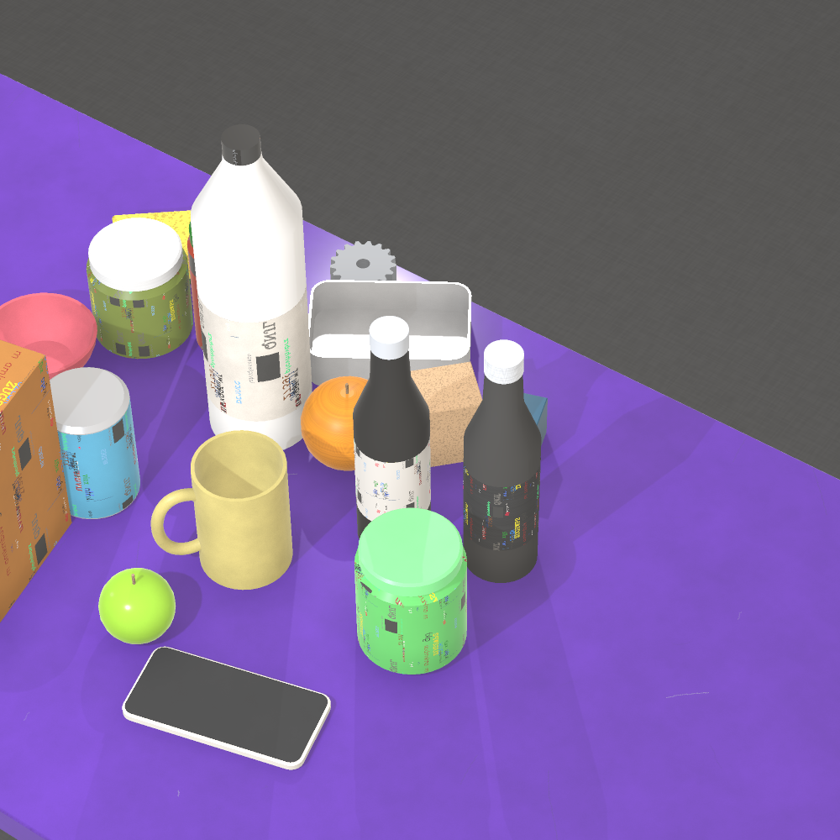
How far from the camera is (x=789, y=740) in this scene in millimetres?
2090

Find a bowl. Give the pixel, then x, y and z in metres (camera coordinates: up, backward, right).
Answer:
[50,328], at (0.079, -2.386, -0.320)

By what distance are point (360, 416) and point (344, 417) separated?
4.40 inches

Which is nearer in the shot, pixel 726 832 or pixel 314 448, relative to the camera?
pixel 726 832

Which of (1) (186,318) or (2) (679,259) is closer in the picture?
(1) (186,318)

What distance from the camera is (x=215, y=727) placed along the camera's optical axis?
2094mm

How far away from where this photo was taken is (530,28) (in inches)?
143.97

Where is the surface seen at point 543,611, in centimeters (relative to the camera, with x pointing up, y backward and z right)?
(-15.2, -217.9, 9.8)

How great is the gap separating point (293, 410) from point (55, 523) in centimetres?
21.8

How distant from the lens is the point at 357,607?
2.12m

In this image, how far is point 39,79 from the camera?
359.5 centimetres

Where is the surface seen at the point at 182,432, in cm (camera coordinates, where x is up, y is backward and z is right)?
(-1.0, -231.5, -20.0)

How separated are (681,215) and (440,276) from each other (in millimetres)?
318

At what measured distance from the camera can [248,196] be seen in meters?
2.11

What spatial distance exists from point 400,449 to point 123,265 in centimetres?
33.9

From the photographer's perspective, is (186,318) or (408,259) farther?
(408,259)

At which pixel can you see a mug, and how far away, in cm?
(235, 511), 212.7 cm

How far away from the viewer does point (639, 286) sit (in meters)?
3.32

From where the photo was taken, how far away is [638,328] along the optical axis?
3.27 metres
